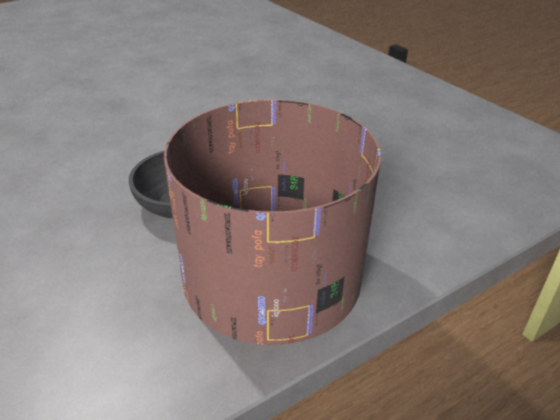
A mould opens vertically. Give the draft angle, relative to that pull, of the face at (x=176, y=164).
0°
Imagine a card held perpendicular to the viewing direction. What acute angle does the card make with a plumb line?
38°
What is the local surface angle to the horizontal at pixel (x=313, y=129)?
90°
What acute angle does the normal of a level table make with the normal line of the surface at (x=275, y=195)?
90°
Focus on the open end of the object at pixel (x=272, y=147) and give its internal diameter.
15 centimetres
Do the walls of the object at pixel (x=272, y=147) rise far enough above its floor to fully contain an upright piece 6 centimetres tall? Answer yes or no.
Yes
